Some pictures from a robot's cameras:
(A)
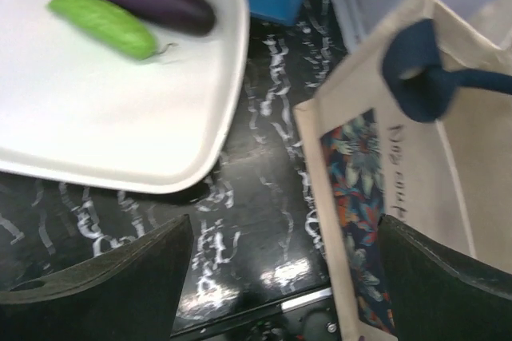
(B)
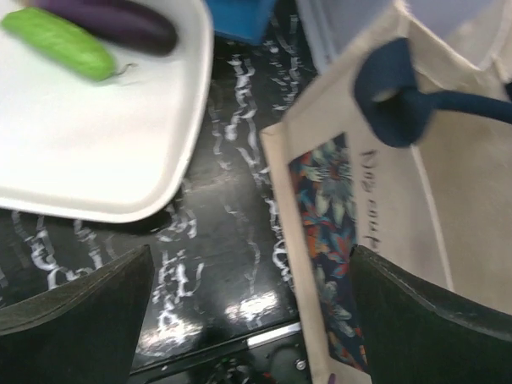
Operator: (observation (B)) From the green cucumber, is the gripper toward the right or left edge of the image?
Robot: right
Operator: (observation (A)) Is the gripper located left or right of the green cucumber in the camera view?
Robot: right
